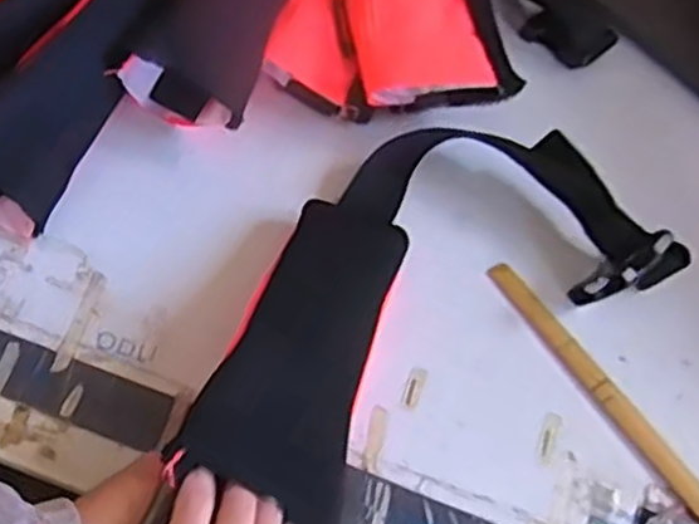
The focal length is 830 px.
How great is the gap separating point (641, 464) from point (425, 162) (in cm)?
23.1

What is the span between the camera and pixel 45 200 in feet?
1.69

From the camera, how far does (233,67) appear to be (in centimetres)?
56.3

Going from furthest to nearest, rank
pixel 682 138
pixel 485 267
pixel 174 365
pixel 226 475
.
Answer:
pixel 682 138 → pixel 485 267 → pixel 174 365 → pixel 226 475

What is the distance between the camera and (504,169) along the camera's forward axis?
625 mm

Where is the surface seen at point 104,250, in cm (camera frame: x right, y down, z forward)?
(-16.1, -0.8, 52.7)

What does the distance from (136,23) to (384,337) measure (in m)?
0.27

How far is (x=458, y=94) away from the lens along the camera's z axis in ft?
1.96

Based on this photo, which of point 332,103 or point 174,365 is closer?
point 174,365

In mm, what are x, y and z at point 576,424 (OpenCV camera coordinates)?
(128, 98, 547)

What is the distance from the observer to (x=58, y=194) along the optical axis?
0.52 meters

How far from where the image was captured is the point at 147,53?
21.65 inches

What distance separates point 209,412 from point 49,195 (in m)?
0.20

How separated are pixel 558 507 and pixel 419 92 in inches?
10.69

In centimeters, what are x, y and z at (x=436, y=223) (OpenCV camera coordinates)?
(5.2, -2.6, 59.3)

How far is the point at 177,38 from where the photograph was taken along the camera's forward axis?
559 millimetres

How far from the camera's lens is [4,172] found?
49.6cm

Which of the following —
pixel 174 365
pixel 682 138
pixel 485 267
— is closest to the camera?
pixel 174 365

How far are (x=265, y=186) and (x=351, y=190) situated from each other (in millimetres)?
59

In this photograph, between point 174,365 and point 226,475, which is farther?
point 174,365

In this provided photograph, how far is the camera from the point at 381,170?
0.59 m

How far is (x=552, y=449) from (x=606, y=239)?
0.14 metres
